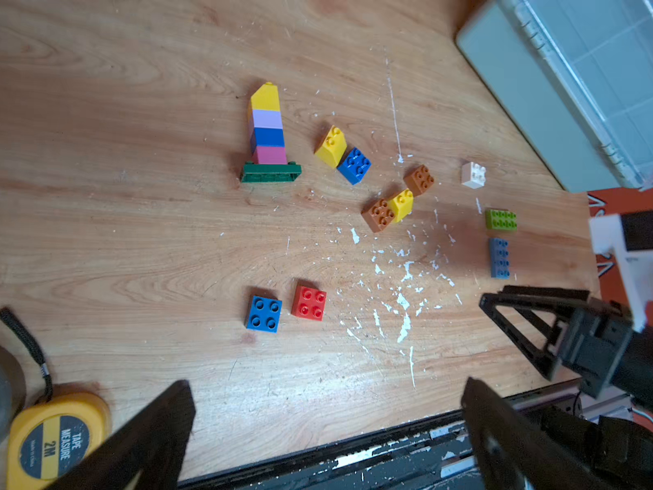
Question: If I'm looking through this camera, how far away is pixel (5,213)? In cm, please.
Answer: 22.7 centimetres

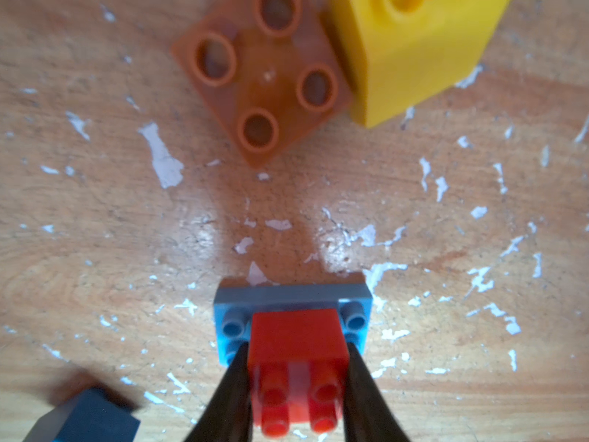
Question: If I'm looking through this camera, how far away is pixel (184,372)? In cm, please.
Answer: 12.0 centimetres

